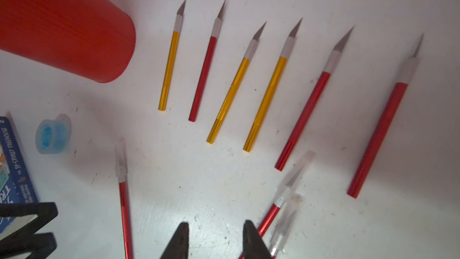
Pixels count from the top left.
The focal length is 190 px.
side offset the cup at (51, 21) = left 16.1 cm
viewer distance to the cup at (51, 21) = 18.3 cm
EE vertical move in image to aim at the cup at (51, 21) = up
